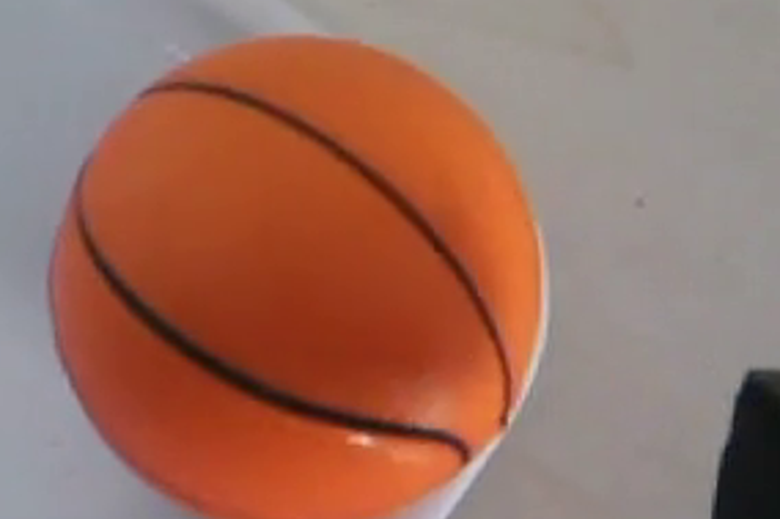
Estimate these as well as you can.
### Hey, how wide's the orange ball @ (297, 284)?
5.7 cm

